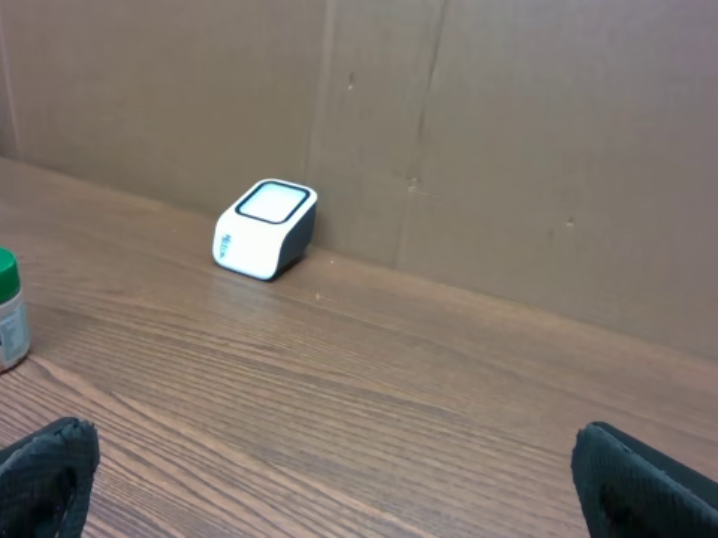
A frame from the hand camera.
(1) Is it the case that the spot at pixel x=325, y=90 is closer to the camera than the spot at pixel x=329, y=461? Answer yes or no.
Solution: no
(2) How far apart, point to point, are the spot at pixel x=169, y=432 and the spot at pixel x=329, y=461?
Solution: Looks like 11.5 cm.
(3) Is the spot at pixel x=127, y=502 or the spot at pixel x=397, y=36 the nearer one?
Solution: Looks like the spot at pixel x=127, y=502.
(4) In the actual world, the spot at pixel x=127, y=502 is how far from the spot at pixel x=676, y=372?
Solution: Straight line: 53.8 cm.
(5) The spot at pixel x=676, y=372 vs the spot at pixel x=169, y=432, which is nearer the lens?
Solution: Pretty sure it's the spot at pixel x=169, y=432.
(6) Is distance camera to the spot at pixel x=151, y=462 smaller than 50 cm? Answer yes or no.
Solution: yes
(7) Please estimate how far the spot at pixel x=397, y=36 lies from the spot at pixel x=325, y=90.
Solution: Estimated: 11.3 cm.
